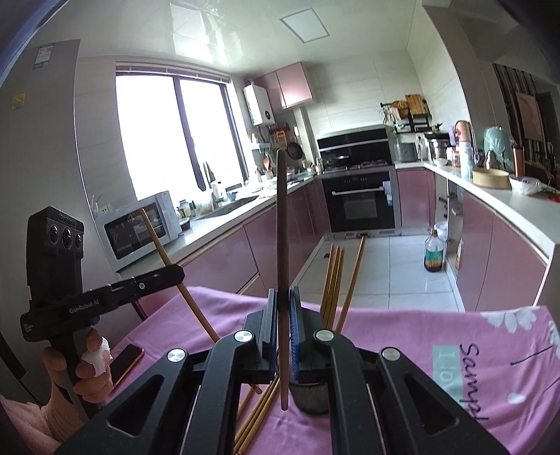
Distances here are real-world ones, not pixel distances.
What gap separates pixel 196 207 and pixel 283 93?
185.9cm

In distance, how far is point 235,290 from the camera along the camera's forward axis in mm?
1094

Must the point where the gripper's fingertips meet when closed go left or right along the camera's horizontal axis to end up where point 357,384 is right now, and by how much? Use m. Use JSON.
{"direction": "right", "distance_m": 0.021}

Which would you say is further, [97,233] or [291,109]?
[291,109]

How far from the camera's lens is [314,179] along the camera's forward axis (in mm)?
2280

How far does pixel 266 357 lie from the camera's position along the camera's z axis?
6.9 cm

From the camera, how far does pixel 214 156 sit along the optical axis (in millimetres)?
1969

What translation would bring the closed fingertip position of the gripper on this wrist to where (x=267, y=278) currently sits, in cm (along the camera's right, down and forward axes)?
(-8.9, 19.7, 125.9)

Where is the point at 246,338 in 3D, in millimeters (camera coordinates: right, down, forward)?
(-13, 36, 74)

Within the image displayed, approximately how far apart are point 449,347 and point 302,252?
1724 mm

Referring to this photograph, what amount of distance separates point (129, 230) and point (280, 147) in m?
2.27

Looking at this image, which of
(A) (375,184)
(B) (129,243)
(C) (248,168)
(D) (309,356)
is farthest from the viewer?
(C) (248,168)

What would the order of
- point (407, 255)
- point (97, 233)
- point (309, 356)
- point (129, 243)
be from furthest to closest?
point (407, 255)
point (129, 243)
point (97, 233)
point (309, 356)

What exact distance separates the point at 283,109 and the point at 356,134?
95.7 cm

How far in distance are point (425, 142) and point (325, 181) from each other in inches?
48.66

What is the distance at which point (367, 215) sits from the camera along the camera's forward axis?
2217mm

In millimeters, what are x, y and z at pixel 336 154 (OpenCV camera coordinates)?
(682, -1069, 2417)

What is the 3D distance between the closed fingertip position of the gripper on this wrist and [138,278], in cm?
11.6

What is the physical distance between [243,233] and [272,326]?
1.12 metres

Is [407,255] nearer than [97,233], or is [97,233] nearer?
[97,233]

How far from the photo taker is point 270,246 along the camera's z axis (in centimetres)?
143.0

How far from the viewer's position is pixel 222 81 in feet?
6.06

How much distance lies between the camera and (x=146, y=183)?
129.4 cm

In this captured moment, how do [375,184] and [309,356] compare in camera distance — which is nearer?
[309,356]

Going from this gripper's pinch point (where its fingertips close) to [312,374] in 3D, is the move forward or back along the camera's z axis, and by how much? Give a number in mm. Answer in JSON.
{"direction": "back", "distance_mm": 67}

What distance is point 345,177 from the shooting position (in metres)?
2.14

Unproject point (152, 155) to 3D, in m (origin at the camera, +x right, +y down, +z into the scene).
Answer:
(-0.976, -0.660, 1.328)
